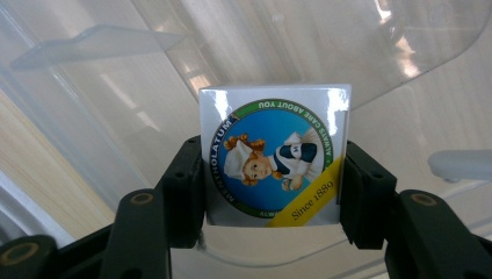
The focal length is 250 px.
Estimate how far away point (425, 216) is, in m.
0.061
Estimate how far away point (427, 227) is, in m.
0.057
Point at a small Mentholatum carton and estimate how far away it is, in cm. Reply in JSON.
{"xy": [274, 127], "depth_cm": 7.9}
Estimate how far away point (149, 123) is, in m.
0.171
